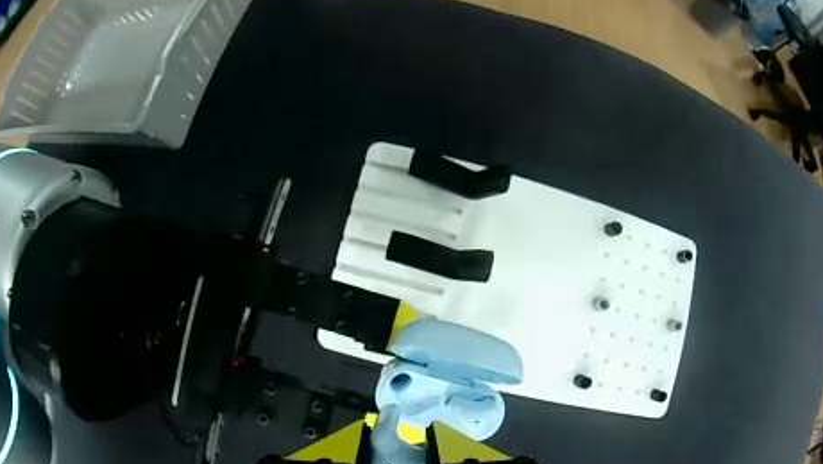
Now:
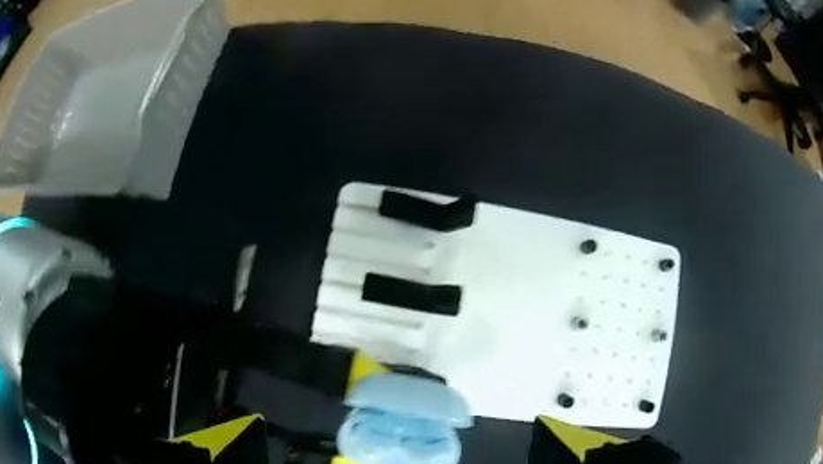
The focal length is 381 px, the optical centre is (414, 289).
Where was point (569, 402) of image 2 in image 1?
[587, 383]
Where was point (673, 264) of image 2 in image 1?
[691, 256]
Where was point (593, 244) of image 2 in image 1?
[618, 227]
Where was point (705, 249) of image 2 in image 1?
[720, 246]
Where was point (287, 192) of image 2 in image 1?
[310, 147]
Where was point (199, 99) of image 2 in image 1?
[223, 51]
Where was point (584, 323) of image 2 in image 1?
[605, 304]
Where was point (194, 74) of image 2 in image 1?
[219, 24]
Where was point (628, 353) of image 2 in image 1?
[645, 340]
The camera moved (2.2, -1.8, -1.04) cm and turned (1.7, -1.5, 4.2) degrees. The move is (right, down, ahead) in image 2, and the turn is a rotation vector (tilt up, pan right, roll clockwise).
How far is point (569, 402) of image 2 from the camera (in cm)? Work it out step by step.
Same point in image 1: (587, 383)
Lens distortion: too large to triangulate
Estimated depth ≈ 26.0 cm
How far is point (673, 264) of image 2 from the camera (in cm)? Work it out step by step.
Same point in image 1: (691, 256)
Lens distortion: too large to triangulate
Estimated depth ≈ 26.2 cm
